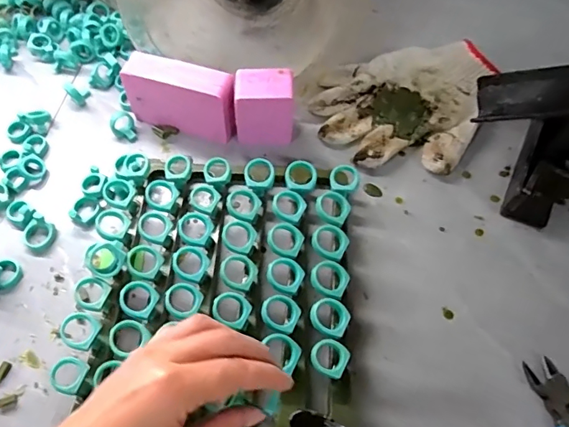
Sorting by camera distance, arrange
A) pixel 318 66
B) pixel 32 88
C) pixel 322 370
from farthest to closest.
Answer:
pixel 32 88
pixel 318 66
pixel 322 370

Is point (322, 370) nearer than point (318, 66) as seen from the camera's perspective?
Yes

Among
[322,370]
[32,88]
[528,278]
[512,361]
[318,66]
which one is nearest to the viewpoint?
[322,370]

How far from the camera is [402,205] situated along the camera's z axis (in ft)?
1.52

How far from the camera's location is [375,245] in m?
0.44

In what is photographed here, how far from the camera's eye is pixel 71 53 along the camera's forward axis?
0.54 m

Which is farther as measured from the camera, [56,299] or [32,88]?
[32,88]

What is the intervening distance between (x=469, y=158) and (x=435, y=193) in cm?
5.6

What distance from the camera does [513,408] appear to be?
1.219ft

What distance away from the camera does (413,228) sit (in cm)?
45.3

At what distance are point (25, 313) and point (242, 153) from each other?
0.26m

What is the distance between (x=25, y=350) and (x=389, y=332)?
30.5 cm

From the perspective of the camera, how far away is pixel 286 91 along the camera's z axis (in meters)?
0.44

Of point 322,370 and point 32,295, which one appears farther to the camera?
point 32,295

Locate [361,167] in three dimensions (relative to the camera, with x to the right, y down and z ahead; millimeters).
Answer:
(73, -45, 479)

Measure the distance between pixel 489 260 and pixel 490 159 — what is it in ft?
0.37

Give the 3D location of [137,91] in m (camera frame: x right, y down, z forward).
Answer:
(-0.148, -0.122, 0.466)

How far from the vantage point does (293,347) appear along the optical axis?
342 mm

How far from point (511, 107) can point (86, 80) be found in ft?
1.43

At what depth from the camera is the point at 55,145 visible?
1.608ft

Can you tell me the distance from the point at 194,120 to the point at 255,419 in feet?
0.98

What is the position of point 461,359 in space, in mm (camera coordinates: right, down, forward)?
(136, 115, 387)

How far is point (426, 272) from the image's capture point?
1.409 feet
